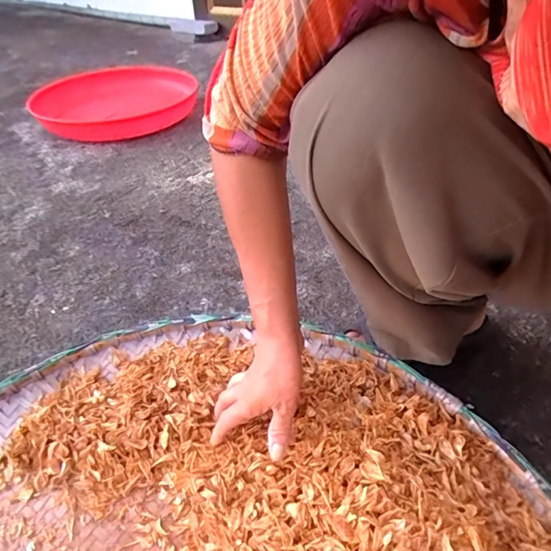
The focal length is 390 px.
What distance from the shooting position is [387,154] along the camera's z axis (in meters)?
0.208

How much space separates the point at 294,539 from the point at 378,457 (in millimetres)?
109

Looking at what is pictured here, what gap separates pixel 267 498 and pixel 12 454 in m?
0.288

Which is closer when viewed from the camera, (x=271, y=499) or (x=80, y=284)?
(x=271, y=499)

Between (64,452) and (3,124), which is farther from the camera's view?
(3,124)

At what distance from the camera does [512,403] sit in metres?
0.503

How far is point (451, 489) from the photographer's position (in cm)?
37.1

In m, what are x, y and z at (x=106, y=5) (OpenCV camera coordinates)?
(-0.998, -1.591, 2.313)

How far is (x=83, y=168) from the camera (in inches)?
41.61

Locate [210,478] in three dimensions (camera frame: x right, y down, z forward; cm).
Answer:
(-6.7, 21.1, 40.7)

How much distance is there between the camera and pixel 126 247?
76.9 cm

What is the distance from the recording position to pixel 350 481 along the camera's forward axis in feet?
1.197

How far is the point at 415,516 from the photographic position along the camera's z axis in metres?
0.346

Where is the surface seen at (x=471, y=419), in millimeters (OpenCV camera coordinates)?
(210, 154, 420)

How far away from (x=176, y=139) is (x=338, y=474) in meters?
1.019

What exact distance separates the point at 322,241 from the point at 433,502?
49.1 centimetres

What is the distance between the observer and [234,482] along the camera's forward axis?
1.308 ft

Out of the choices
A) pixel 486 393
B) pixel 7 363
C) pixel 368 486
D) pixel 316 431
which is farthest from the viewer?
pixel 7 363

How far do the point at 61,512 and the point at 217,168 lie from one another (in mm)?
385

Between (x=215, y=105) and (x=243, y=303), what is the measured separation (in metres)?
0.368

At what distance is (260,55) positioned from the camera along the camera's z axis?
26.5cm

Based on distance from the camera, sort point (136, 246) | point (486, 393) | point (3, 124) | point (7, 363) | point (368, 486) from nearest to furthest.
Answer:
point (368, 486) < point (486, 393) < point (7, 363) < point (136, 246) < point (3, 124)

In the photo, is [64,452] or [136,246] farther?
[136,246]
